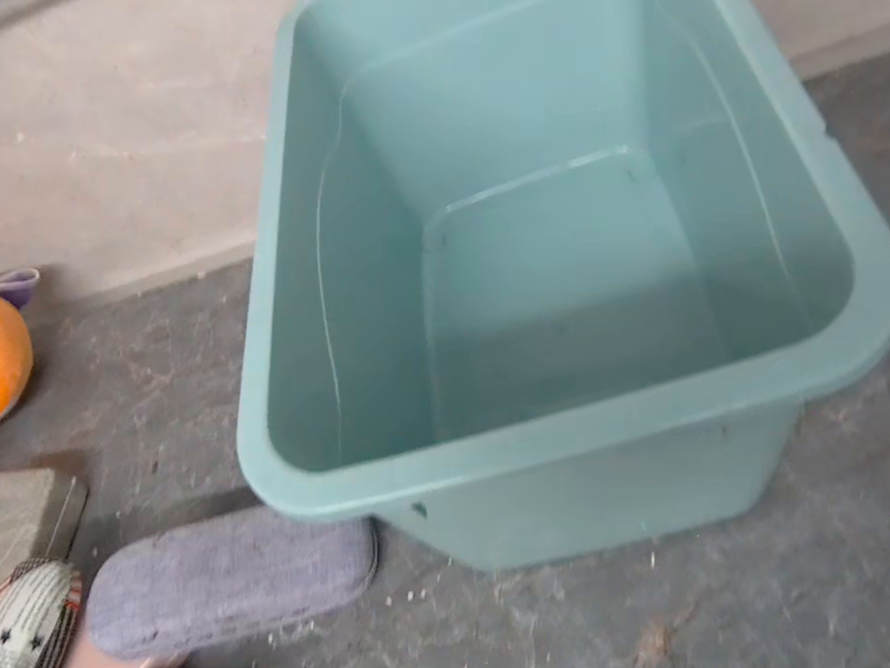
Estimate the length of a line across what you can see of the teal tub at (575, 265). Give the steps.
Physical size ≈ 22.1 cm
Edges: (243, 368), (822, 125)
Size in pixels = sqrt((822 - 243)^2 + (368 - 125)^2) = 628 px
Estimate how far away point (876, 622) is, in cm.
29.6
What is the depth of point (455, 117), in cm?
45.4
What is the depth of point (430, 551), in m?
0.382
